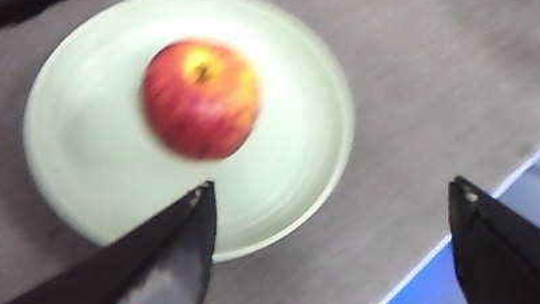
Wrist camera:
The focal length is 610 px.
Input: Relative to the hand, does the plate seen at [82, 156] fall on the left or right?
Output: left
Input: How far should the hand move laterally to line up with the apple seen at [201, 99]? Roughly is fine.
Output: left by 3 in
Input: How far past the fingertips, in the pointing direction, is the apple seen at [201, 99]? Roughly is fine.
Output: 8 in
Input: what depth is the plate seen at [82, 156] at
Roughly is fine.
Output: 15 in
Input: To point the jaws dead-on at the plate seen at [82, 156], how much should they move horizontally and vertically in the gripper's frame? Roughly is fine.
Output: left by 6 in and down by 4 in
